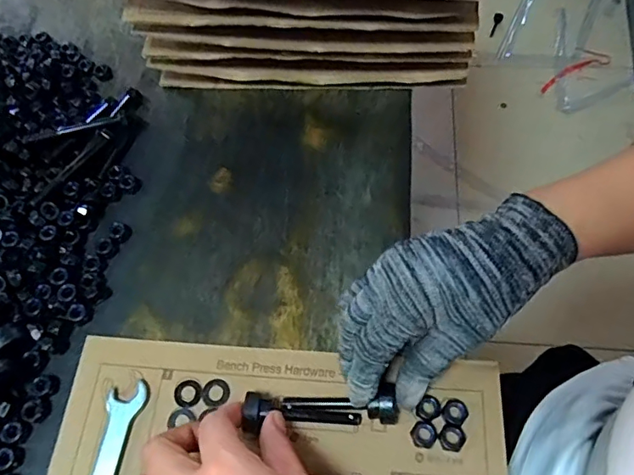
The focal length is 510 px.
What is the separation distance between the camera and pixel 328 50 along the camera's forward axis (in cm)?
44.4

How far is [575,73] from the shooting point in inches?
56.02

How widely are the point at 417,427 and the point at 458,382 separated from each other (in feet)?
0.139

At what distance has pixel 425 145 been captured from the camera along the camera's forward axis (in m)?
1.326

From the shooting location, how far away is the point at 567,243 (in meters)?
0.297

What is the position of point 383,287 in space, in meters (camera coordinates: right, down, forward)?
(0.040, 0.031, 0.307)

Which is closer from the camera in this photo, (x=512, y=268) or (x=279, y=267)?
(x=512, y=268)

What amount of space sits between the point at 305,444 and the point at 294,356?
0.199 feet

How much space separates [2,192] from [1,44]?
0.648ft

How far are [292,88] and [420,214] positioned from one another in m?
0.803

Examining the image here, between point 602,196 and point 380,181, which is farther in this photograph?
point 380,181

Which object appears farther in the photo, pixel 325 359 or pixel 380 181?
pixel 380 181

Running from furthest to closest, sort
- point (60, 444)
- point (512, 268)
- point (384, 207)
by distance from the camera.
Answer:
point (384, 207)
point (60, 444)
point (512, 268)

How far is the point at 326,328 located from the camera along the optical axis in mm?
382

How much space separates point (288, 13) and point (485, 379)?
12.48 inches

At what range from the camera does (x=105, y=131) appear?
1.484 feet

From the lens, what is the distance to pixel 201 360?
37.3cm

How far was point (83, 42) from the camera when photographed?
53.8 centimetres

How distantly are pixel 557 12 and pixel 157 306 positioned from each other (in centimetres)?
160.6

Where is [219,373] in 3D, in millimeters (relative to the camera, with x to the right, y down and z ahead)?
(-71, 99, 368)

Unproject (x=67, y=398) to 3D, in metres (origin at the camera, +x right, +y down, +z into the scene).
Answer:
(-0.184, 0.119, 0.374)

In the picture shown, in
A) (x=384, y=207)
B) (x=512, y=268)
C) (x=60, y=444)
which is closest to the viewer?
(x=512, y=268)

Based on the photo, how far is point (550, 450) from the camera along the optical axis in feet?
1.179
